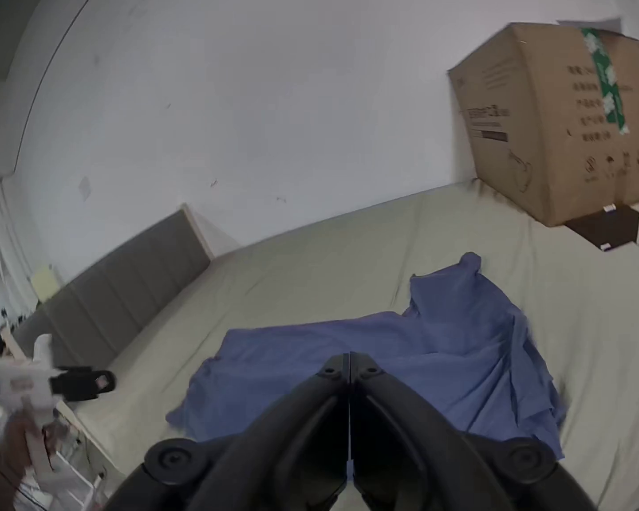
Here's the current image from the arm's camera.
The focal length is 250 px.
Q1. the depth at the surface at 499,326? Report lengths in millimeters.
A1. 299 mm

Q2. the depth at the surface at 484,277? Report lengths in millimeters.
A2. 396 mm

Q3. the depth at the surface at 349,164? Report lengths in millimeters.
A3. 1081 mm

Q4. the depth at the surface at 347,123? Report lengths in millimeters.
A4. 993 mm

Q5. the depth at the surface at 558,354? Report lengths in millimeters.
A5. 215 mm

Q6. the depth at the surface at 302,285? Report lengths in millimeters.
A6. 687 mm

